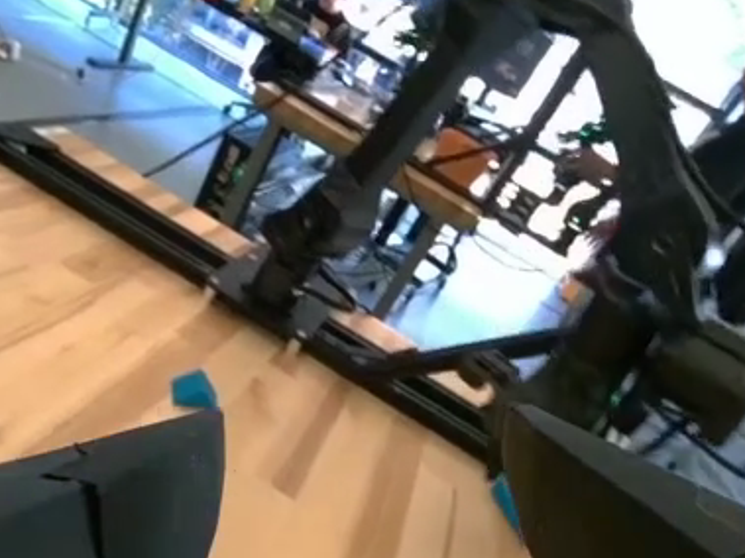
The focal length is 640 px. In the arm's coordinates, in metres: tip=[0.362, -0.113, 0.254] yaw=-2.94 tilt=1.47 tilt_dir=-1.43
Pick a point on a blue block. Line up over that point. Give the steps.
Blue block: pixel (191, 386)
Where the gripper would land: below the image
Offset right in the image ≈ 0.013 m
Offset up in the image ≈ 0.363 m
Image right, in the arm's axes = (cos(yaw), sin(yaw)) = (cos(-2.94), sin(-2.94)) = (-0.980, -0.200)
Image up, in the arm's axes = (-sin(yaw), cos(yaw)) = (0.200, -0.980)
Move = offset right * image right + offset up * image up = 0.013 * (-0.980, -0.200) + 0.363 * (0.200, -0.980) = (0.060, -0.358) m
New position = tip + move = (0.362, -0.113) + (0.060, -0.358) = (0.422, -0.471) m
Distance to move = sqrt(0.060^2 + (-0.358)^2) = 0.363 m
Already lined up (within 0.02 m)? 0.363 >= 0.02, so no
